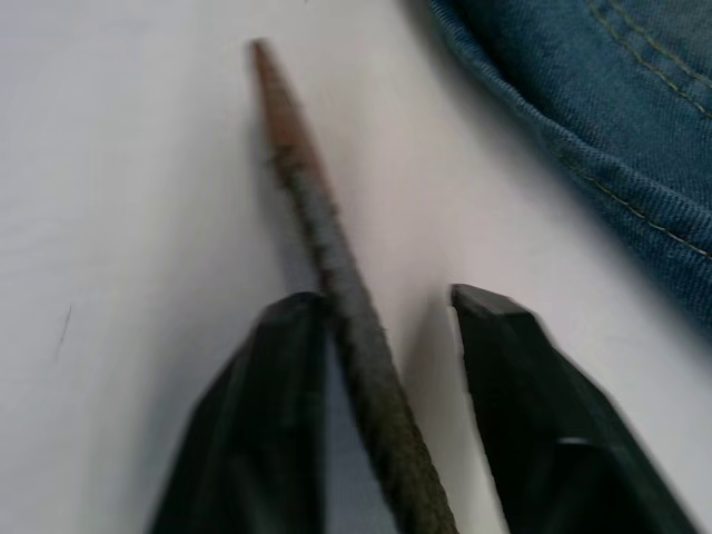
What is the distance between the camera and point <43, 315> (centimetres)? I'd say 10.9 centimetres.
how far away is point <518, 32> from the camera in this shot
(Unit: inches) It's 5.0 inches away.
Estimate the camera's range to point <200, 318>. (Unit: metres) Depth: 0.109 metres.
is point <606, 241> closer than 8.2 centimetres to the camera No
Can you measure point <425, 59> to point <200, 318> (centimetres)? 10.5 centimetres
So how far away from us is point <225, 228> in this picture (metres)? Estimated at 0.116 metres.
